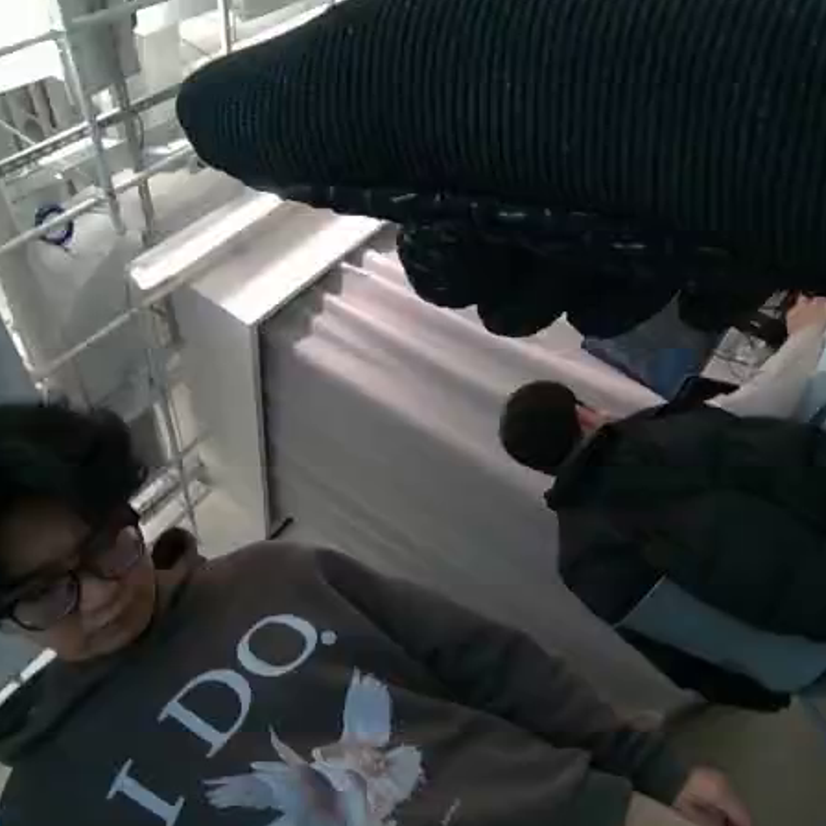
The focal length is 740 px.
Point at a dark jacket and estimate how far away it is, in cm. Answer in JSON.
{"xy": [769, 517], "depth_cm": 113.4}
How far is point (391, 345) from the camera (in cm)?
305.0
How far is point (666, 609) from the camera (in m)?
1.321
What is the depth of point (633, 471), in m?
1.272
